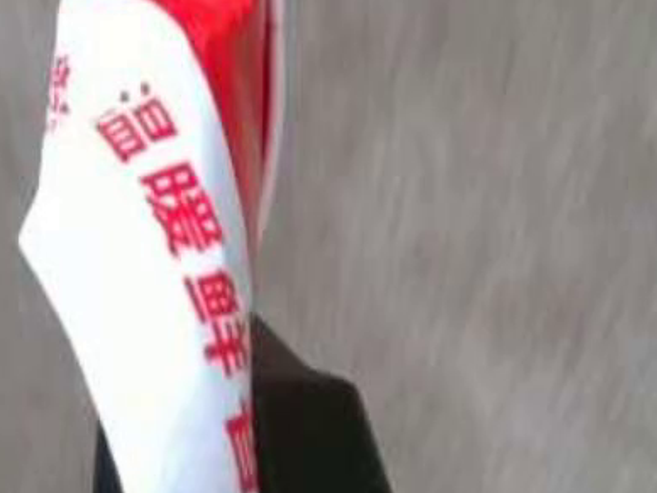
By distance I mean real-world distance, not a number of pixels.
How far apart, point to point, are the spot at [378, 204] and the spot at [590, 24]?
Around 12 centimeters
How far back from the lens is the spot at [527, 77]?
Around 40 centimeters
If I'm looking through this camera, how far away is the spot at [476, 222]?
Around 37 centimeters
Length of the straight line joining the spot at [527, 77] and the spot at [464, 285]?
Around 8 centimeters
